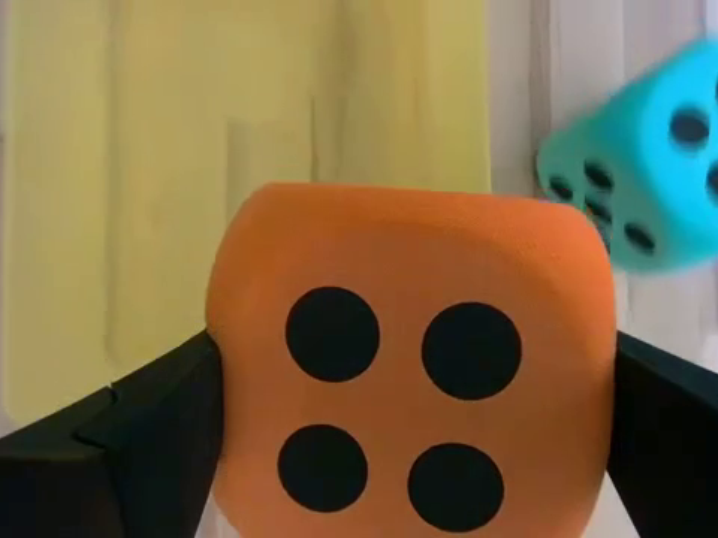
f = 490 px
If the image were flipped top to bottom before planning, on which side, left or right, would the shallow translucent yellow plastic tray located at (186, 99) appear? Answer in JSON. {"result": "left"}
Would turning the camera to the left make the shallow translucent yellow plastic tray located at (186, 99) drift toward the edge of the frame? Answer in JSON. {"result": "no"}
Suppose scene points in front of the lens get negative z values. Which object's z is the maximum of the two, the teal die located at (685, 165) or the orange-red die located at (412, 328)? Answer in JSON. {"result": "the orange-red die"}
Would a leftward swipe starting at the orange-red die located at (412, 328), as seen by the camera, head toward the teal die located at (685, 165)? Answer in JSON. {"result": "no"}
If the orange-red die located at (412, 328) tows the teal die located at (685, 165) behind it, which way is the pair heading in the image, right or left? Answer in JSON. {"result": "left"}
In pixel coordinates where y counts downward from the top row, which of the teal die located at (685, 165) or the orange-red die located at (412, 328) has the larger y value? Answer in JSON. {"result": "the orange-red die"}
